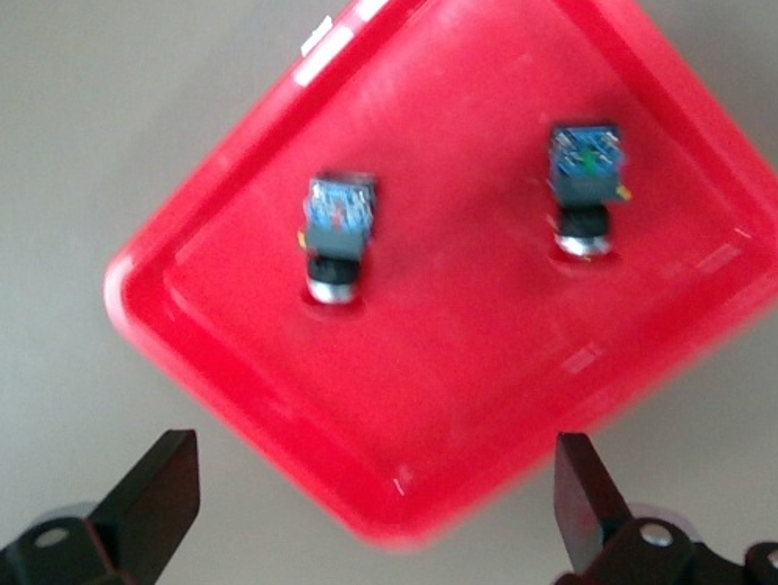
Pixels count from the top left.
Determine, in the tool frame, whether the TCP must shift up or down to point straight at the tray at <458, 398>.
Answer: Down
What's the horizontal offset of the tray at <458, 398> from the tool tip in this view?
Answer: Right 3.6 cm
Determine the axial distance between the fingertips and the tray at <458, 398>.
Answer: ~21.6 cm
